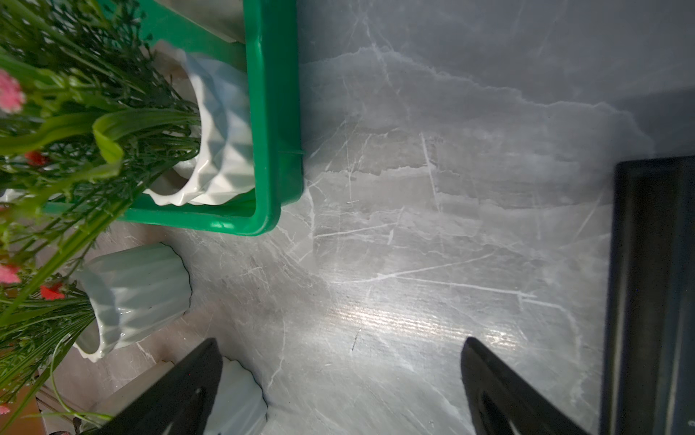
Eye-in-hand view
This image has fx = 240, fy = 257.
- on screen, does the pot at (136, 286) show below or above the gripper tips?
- above
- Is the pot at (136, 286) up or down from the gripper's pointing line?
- down
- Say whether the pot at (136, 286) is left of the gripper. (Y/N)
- Y
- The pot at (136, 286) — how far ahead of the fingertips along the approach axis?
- approx. 11.8 cm
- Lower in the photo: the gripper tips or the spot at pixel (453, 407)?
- the spot at pixel (453, 407)
